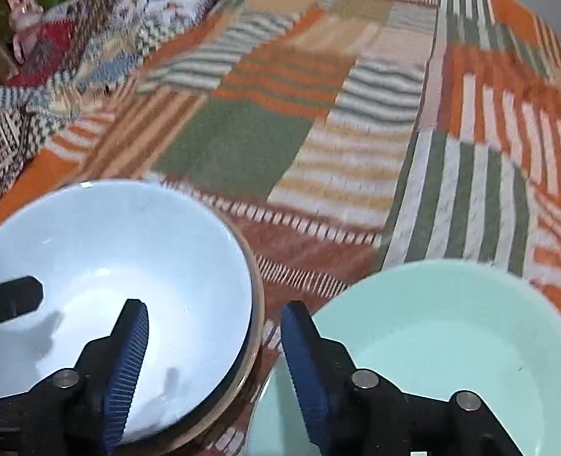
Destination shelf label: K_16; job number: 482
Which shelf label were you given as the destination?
Shelf label K_16
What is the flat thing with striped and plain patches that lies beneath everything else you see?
It is a patchwork cloth.
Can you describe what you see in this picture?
Round dishes, one white inside and one pale green, sit on a patterned patchwork cloth, with black gripper fingers in front of them.
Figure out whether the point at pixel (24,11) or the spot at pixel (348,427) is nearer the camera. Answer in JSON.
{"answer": "spot at pixel (348,427)"}
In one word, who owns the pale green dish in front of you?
Unknown
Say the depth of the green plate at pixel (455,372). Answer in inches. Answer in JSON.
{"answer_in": 6.3}
